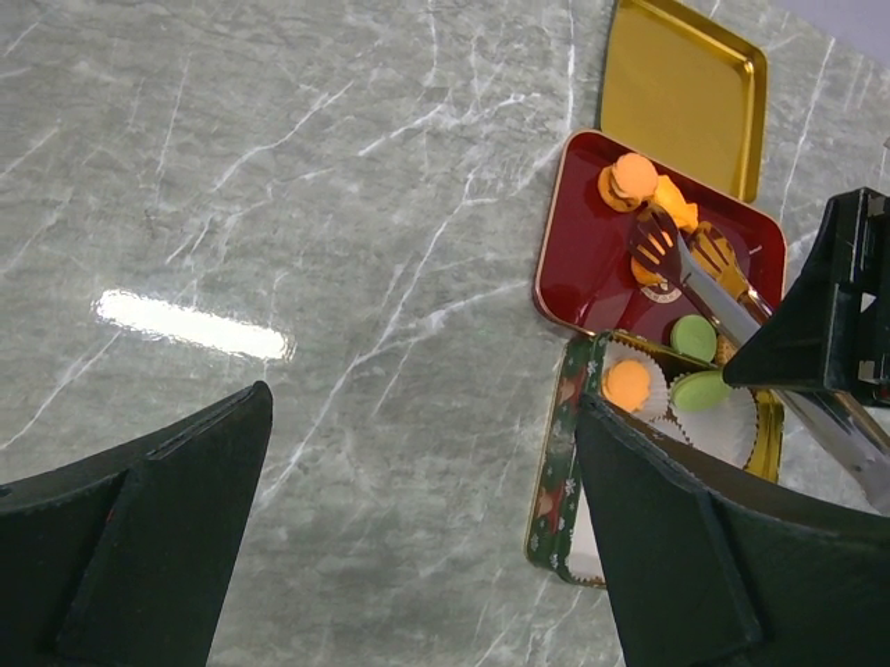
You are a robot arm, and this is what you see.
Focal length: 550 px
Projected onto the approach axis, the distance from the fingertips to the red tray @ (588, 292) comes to 0.223 meters.
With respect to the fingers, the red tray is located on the right.
